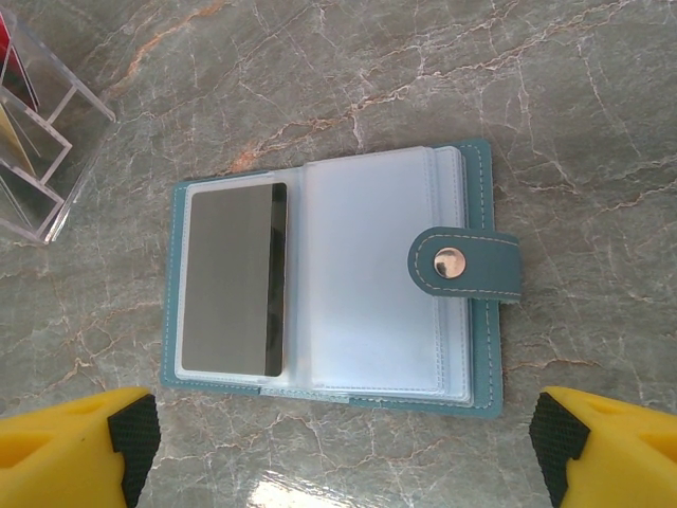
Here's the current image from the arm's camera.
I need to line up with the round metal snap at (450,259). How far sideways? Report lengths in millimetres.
right by 33 mm
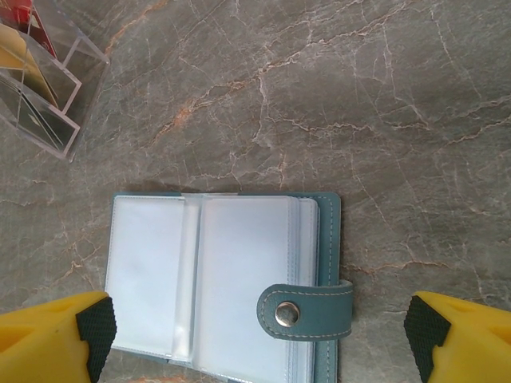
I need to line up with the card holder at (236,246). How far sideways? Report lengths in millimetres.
left by 12 mm
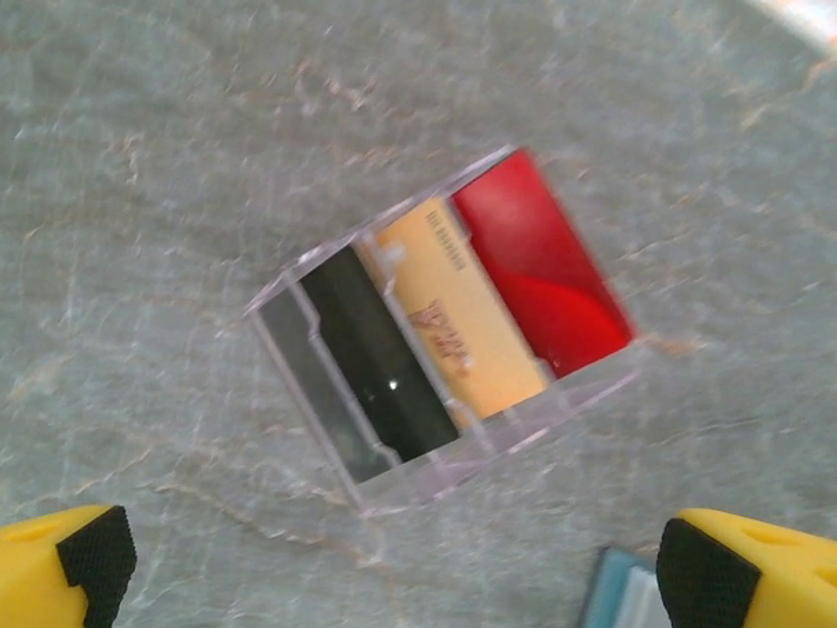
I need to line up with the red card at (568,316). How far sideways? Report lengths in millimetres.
right by 67 mm
